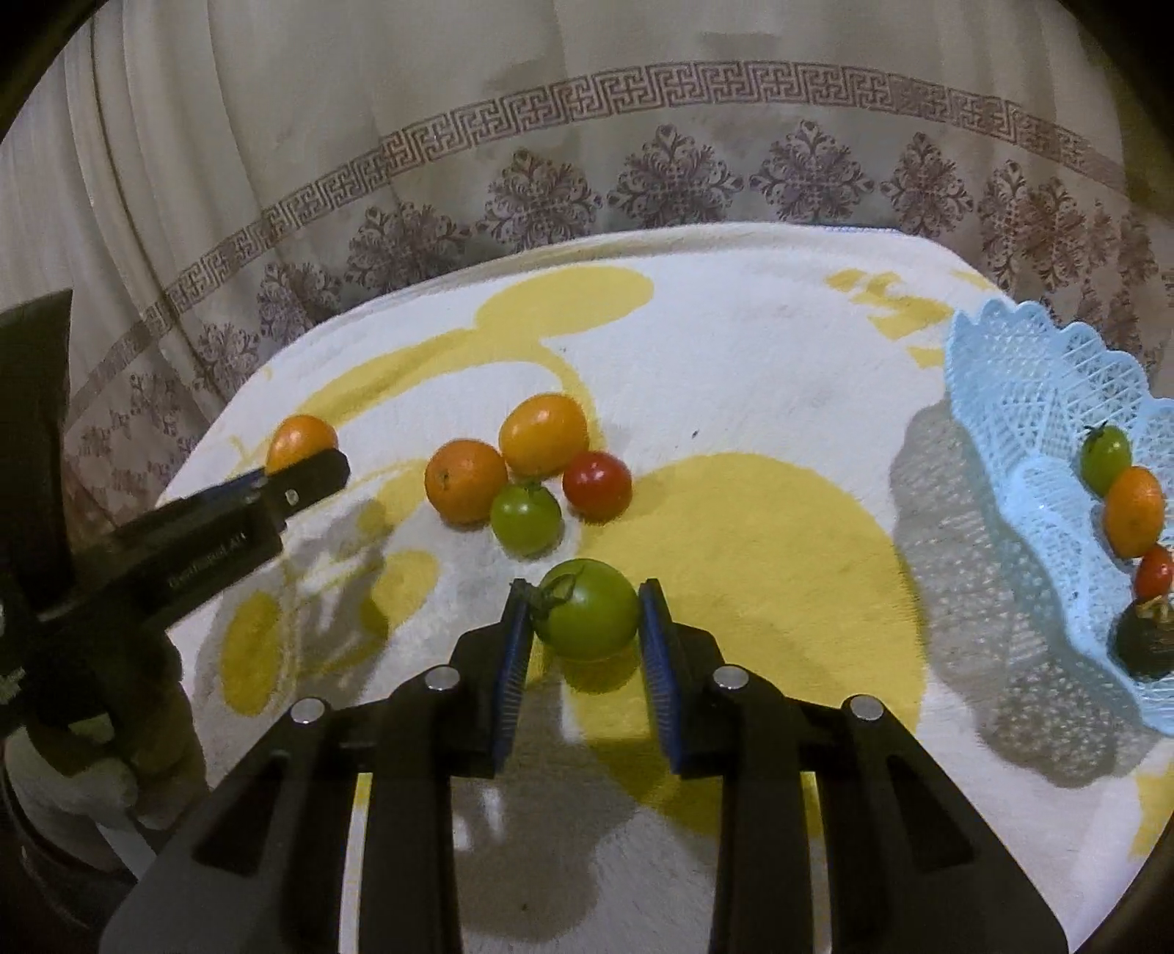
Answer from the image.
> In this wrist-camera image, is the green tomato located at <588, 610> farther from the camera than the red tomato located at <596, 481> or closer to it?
closer
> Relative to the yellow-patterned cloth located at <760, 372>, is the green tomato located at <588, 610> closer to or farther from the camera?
closer
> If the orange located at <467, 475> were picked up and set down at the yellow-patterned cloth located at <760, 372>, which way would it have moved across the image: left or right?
right
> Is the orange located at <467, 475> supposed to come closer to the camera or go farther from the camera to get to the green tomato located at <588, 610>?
closer
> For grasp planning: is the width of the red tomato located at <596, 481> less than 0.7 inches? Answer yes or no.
no
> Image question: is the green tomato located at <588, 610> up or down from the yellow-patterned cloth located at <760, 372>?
down
